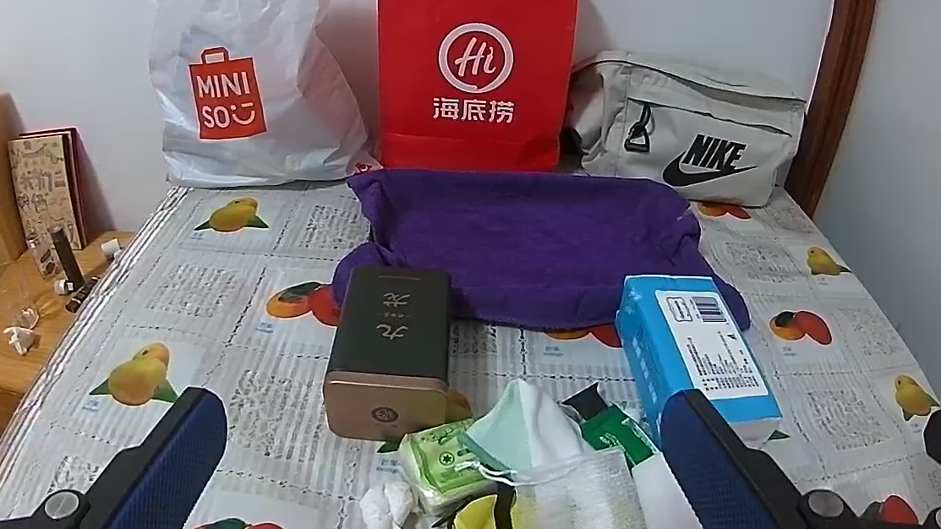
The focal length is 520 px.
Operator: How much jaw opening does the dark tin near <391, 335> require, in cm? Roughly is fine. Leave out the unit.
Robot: 8
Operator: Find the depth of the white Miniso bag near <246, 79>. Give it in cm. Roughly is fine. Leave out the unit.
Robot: 50
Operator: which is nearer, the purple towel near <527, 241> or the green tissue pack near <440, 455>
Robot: green tissue pack
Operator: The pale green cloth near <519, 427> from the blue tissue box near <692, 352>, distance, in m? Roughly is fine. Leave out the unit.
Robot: 0.15
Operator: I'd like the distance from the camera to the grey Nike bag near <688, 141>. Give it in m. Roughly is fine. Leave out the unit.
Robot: 0.60
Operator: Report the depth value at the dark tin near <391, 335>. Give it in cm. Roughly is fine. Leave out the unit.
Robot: 35
